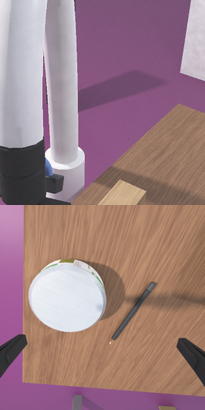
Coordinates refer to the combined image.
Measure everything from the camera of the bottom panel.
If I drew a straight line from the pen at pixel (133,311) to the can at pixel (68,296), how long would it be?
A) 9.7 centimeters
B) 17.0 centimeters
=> A) 9.7 centimeters
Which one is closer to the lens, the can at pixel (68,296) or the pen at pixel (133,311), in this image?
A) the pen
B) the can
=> B) the can
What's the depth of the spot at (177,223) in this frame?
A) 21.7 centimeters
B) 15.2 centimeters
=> B) 15.2 centimeters
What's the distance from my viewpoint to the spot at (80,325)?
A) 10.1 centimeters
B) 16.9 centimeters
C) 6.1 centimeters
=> B) 16.9 centimeters
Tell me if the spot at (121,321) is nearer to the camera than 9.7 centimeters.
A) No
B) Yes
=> A) No
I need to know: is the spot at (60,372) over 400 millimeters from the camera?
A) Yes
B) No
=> B) No
